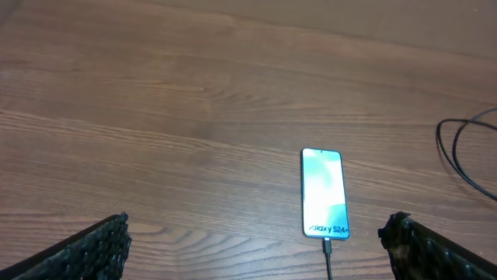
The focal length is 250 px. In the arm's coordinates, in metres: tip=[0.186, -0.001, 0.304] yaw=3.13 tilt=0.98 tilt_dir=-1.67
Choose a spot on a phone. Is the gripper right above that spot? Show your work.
Phone: at (324, 215)
Going straight down, the gripper lands at: (218, 269)
Gap right in the picture ≈ 0.169 m
Gap up in the picture ≈ 0.084 m
Picture right, in the arm's axes = (cos(yaw), sin(yaw)) = (cos(3.13), sin(3.13)) = (-1.000, 0.012)
Picture up, in the arm's axes = (-sin(yaw), cos(yaw)) = (-0.012, -1.000)
Move = gap right · picture right + gap up · picture up = 0.169 · (-1.000, 0.012) + 0.084 · (-0.012, -1.000) = (-0.170, -0.082) m
New position = tip + move = (0.186, -0.001) + (-0.170, -0.082) = (0.016, -0.083) m
Length of the move = √((-0.170)² + (-0.082)²) = 0.189 m
Lined up (within 0.02 m)? 0.189 ≥ 0.02, so no
